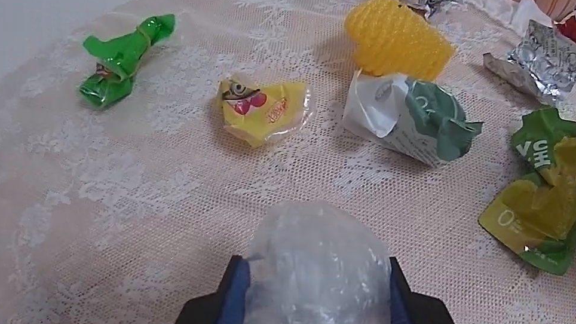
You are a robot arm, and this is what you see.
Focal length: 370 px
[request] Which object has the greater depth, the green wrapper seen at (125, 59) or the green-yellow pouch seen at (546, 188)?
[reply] The green wrapper.
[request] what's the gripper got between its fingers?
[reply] a clear, whitish plastic bag or wrap
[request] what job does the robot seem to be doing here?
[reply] it looks like it's picking up scattered wrappers and other trash.
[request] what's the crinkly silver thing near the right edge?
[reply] a crumpled piece of foil
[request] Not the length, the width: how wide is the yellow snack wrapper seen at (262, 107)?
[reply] 5.5 centimetres.
